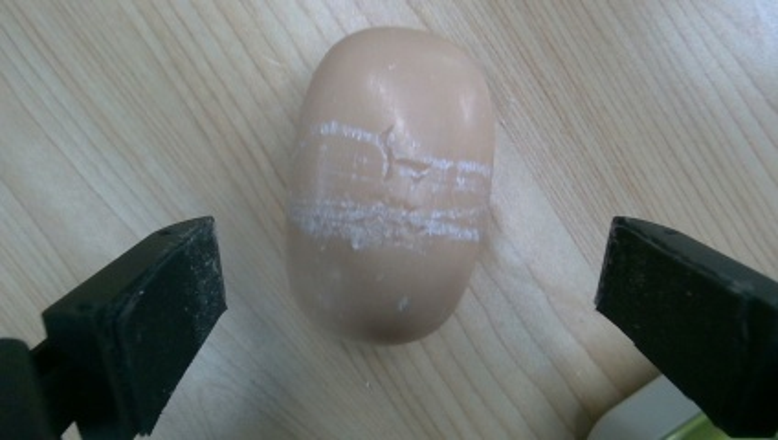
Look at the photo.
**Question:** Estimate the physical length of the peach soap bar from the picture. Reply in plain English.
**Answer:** Tip to tip, the peach soap bar measures about 89mm.

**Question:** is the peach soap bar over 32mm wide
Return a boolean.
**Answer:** True

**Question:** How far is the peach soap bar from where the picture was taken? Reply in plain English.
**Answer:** Relative to the camera, the peach soap bar sits at a depth of 103mm.

